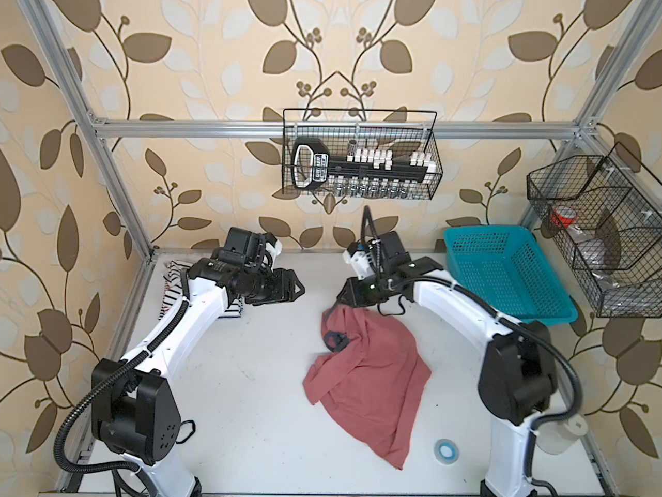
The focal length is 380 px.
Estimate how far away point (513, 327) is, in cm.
53.3
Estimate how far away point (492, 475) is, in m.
0.653
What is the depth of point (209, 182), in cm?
106.7
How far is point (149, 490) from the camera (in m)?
0.610
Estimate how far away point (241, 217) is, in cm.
116.1
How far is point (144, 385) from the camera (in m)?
0.450
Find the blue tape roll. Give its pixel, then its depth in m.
(446, 450), 0.843 m
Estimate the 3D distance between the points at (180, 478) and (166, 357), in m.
0.262
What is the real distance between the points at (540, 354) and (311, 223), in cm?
77.4
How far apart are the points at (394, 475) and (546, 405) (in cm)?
38.2
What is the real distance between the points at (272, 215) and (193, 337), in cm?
69.8
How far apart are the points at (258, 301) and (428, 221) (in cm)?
67.8
